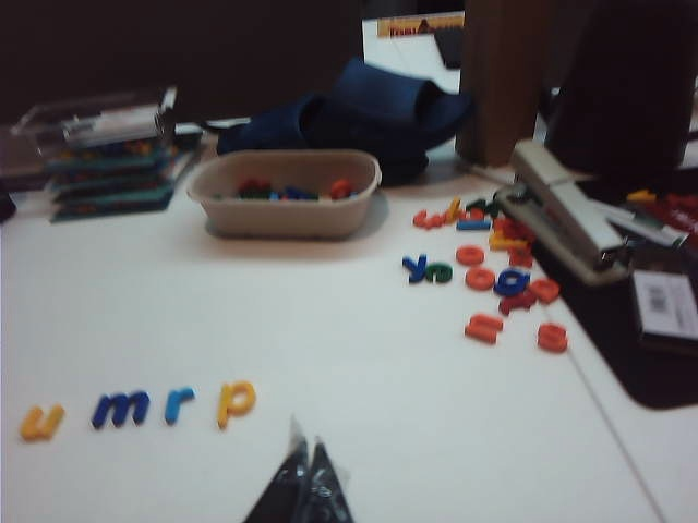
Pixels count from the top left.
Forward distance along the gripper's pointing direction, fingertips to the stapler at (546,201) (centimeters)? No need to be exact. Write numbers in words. Thirty-four centimetres.
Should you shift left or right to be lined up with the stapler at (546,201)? Right.
